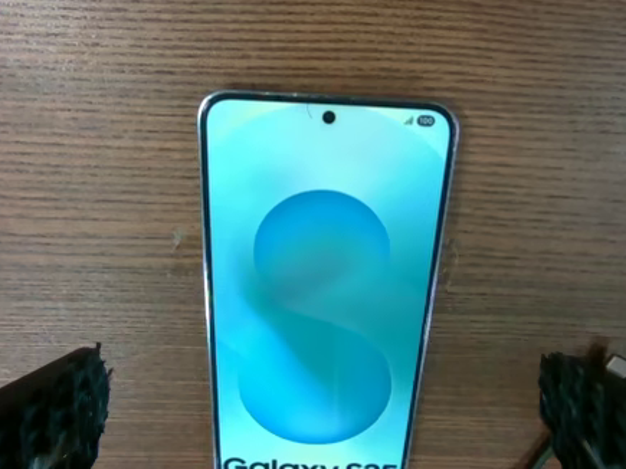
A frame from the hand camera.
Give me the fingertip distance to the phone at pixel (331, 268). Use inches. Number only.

2.0

